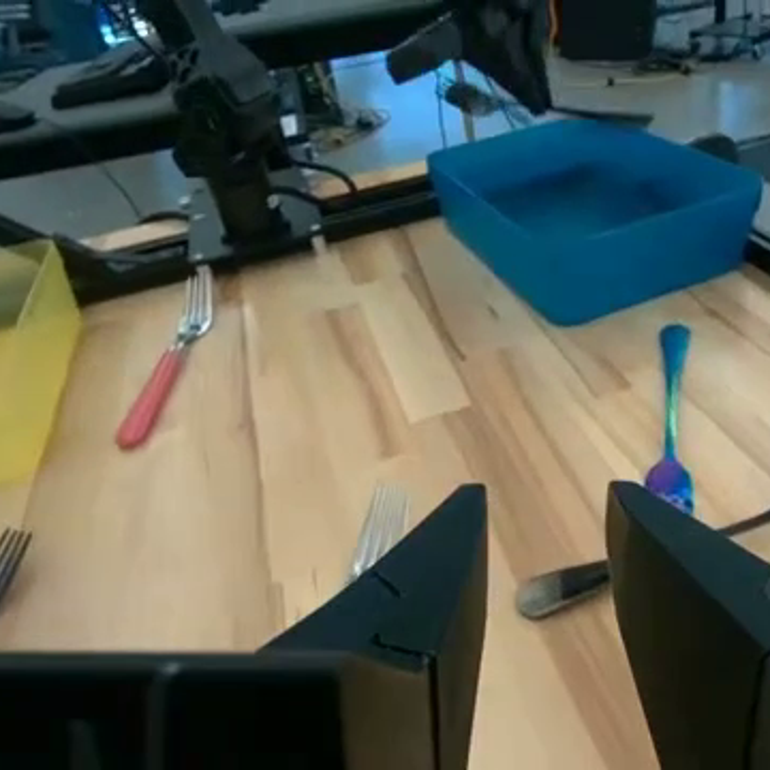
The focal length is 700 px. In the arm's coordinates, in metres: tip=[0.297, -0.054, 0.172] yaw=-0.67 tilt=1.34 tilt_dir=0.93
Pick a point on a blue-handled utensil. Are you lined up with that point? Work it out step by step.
Blue-handled utensil: pixel (668, 478)
Where the gripper would land, going straight down: below the picture
Offset right in the picture ≈ 0.061 m
Offset up in the picture ≈ 0.196 m
Picture right, in the arm's axes = (cos(yaw), sin(yaw)) = (cos(-0.67), sin(-0.67)) = (0.784, -0.621)
Picture up, in the arm's axes = (-sin(yaw), cos(yaw)) = (0.621, 0.784)
Move = offset right × picture right + offset up × picture up = 0.061 × (0.784, -0.621) + 0.196 × (0.621, 0.784) = (0.170, 0.116) m
Goal = tip + move = (0.297, -0.054) + (0.170, 0.116) = (0.467, 0.062) m
Distance to move = √(0.170² + 0.116²) = 0.206 m
Lined up (within 0.02 m)? 0.206 ≥ 0.02, so no
